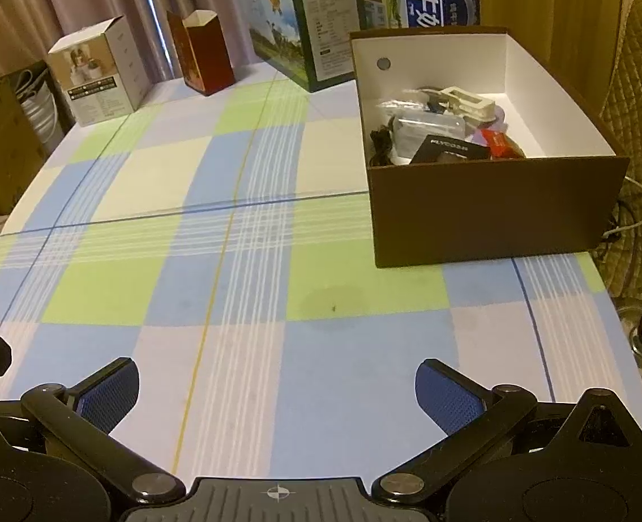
Tell me the distance between the camera and point column 178, row 162. Roughly is fine. Answer: 23 in.
What distance separates point column 423, row 9 from the camera? Roughly is fine. Answer: 24 in.
distance from camera to point column 444, row 235? Roughly is fine. Answer: 15 in.
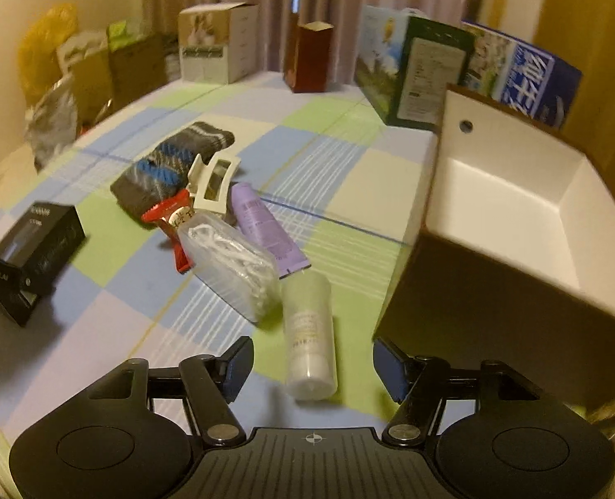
Tell me the distance between the camera and point column 117, row 277. Roughly is fine. Answer: 10 in.
What distance separates point column 202, row 62 from the camera? Roughly is fine. Answer: 22 in.
distance from camera to point column 144, row 73? Roughly is fine. Answer: 42 in.
